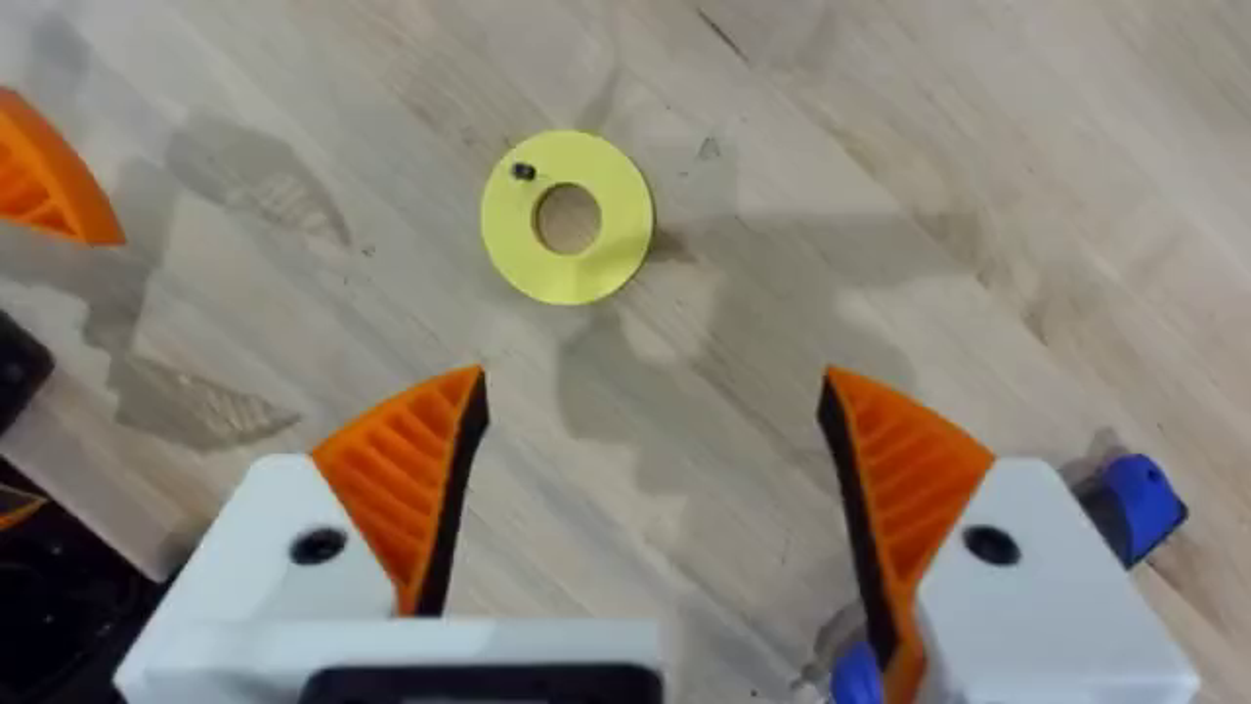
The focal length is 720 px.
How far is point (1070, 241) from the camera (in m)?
0.37
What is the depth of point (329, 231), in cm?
38.7
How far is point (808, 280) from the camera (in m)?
0.38
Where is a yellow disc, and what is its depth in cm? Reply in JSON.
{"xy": [571, 157], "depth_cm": 36.0}
